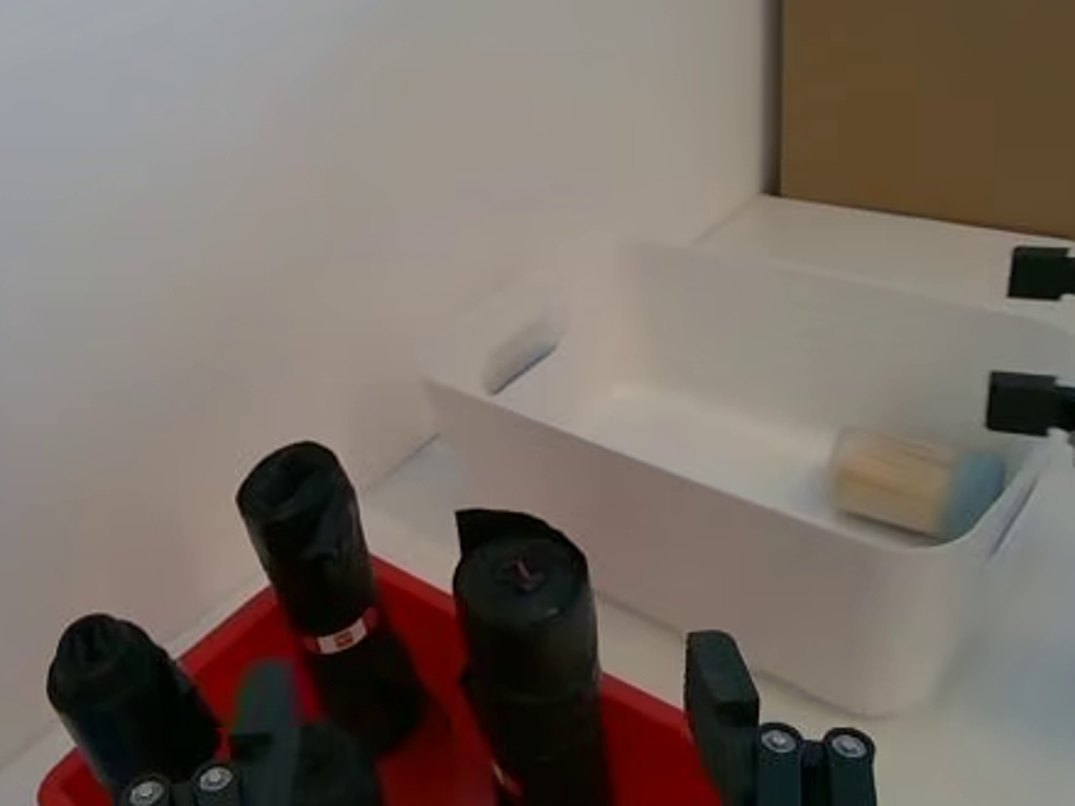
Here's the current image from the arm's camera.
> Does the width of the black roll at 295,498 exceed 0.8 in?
yes
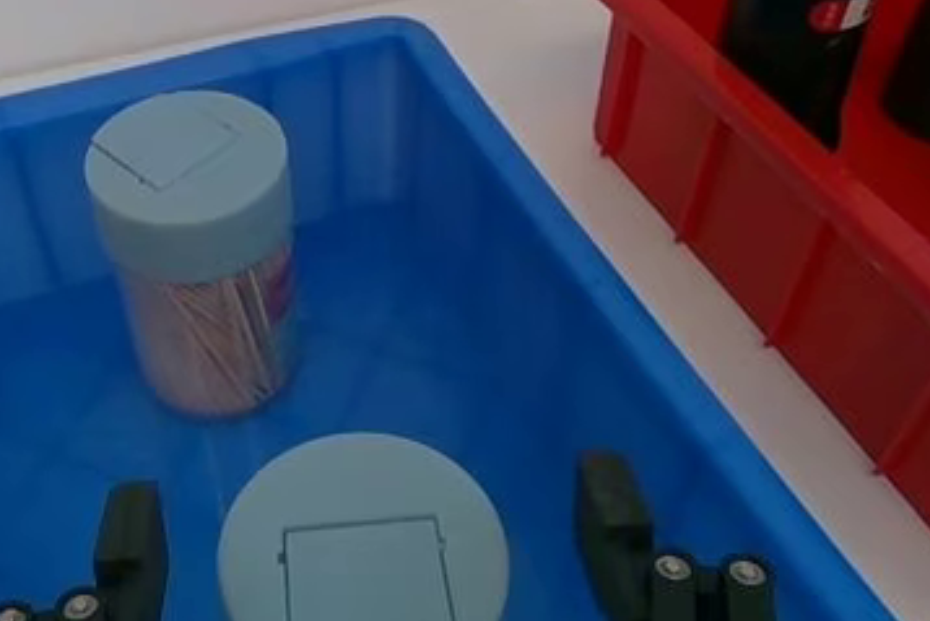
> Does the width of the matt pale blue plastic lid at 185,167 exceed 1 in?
yes
